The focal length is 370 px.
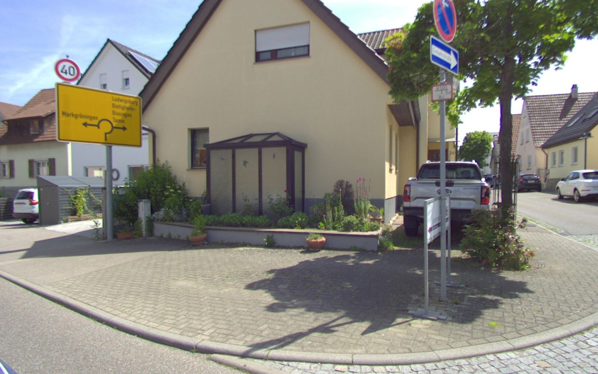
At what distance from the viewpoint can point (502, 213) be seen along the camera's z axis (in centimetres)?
728

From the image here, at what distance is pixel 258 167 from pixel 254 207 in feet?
5.02

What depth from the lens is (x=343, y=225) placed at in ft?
26.1

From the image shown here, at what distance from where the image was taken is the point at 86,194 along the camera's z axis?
16484 mm

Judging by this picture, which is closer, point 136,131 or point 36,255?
point 36,255

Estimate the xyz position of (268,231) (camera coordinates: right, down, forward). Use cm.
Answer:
(-70, 98, 831)

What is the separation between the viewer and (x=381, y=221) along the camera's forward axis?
8.08 meters

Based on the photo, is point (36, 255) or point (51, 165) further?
point (51, 165)

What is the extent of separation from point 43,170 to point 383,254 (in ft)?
95.5

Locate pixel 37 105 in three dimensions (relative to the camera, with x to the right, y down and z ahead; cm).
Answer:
(-2234, -672, 3178)

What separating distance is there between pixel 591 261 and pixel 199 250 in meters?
7.62

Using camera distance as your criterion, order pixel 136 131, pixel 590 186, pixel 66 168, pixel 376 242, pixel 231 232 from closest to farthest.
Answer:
pixel 376 242 < pixel 231 232 < pixel 136 131 < pixel 590 186 < pixel 66 168

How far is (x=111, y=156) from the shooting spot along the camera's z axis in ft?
73.3

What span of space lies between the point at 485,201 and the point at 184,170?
8709 millimetres

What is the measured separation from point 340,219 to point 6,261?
7720mm

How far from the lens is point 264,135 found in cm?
1100

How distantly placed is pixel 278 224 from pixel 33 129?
27290 mm

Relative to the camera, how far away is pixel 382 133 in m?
9.87

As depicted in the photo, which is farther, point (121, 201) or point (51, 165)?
point (51, 165)

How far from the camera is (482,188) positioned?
751cm

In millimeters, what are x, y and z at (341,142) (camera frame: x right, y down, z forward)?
(1178, -1184, 10238)

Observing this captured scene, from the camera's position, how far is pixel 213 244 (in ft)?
29.5

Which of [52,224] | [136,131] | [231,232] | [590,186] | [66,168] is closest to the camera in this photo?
[231,232]
